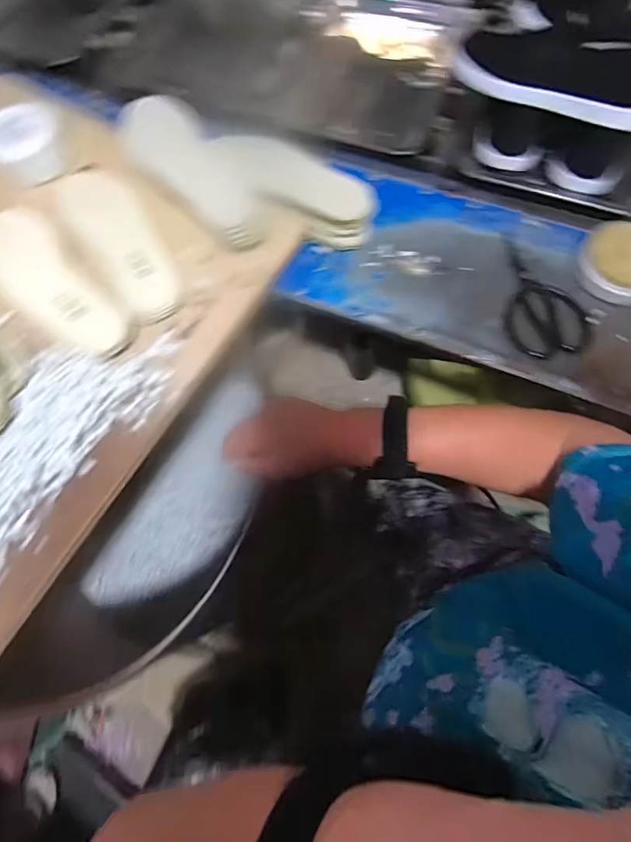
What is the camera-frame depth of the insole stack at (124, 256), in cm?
56.8
